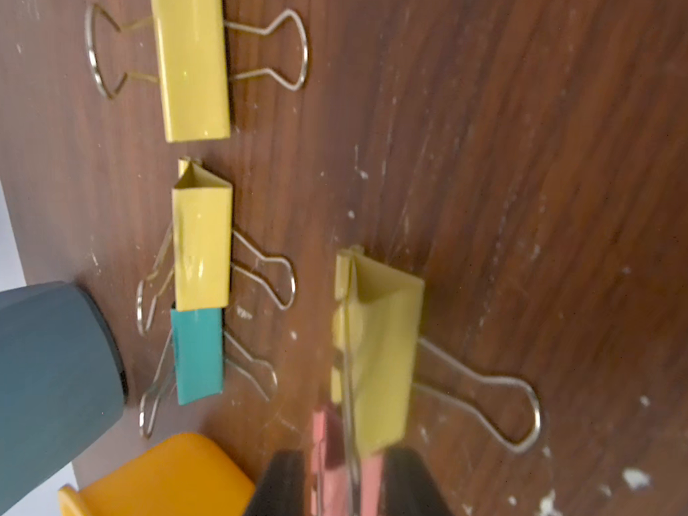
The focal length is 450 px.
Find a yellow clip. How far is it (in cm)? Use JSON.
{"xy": [377, 292], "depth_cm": 11.6}
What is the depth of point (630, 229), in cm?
8.4
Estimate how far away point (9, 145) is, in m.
0.36
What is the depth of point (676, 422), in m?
0.09
